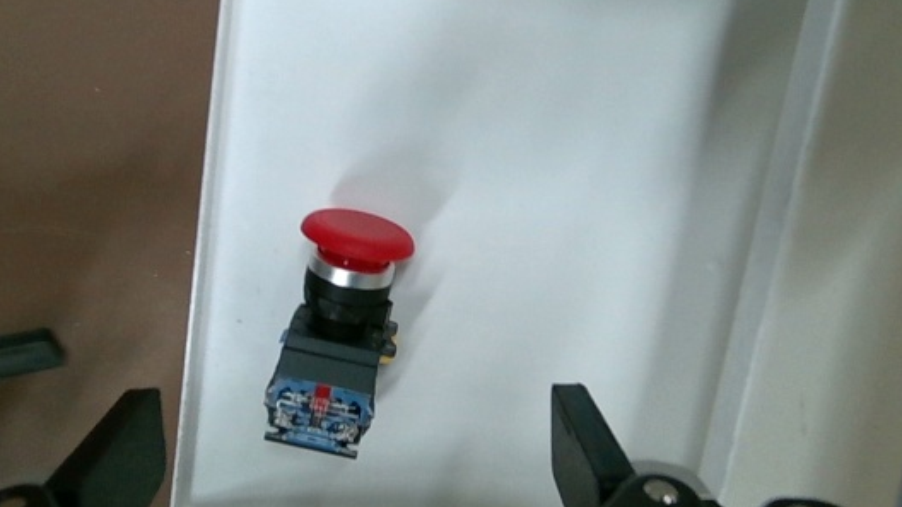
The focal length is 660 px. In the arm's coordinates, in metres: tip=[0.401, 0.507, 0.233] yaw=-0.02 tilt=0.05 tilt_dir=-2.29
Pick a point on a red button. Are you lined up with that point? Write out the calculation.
Red button: at (359, 241)
Going straight down, the gripper lands at: (371, 313)
Offset right in the picture ~ -0.003 m
Offset up in the picture ~ 0.026 m
Picture right, in the arm's axes = (cos(yaw), sin(yaw)) = (cos(-0.02), sin(-0.02)) = (1.000, -0.020)
Picture up, in the arm's axes = (-sin(yaw), cos(yaw)) = (0.020, 1.000)
Move = offset right * picture right + offset up * picture up = -0.003 * (1.000, -0.020) + 0.026 * (0.020, 1.000) = (-0.002, 0.026) m
New position = tip + move = (0.401, 0.507) + (-0.002, 0.026) = (0.399, 0.533) m
Length of the move = sqrt((-0.002)**2 + 0.026**2) = 0.026 m
Lined up (within 0.02 m)? 0.026 >= 0.02, so no
